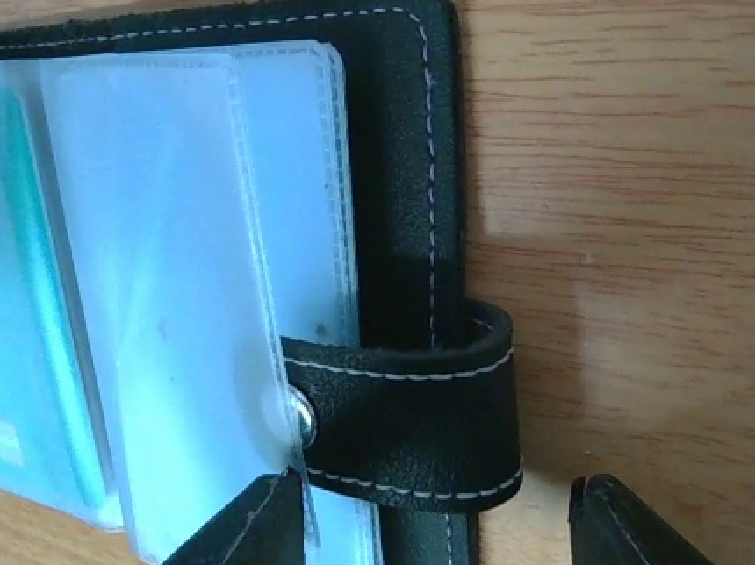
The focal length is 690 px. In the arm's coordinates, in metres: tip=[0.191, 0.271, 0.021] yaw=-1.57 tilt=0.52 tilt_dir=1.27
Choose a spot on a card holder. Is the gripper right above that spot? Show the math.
Card holder: pixel (415, 404)
Spot straight below the gripper: (436, 511)
Offset right in the image ≈ 0.000 m
Offset up in the image ≈ 0.020 m
Image right, in the arm's axes = (cos(yaw), sin(yaw)) = (cos(-1.57), sin(-1.57)) = (0.001, -1.000)
Image up, in the arm's axes = (-sin(yaw), cos(yaw)) = (1.000, 0.001)
Move = offset right × image right + offset up × image up = 0.000 × (0.001, -1.000) + 0.020 × (1.000, 0.001) = (0.020, 0.000) m
Target = tip + move = (0.191, 0.271) + (0.020, 0.000) = (0.211, 0.271) m
Length of the move = √(0.020² + 0.000²) = 0.02000 m
Lined up (within 0.02 m)? 0.02000 ≥ 0.02, so no
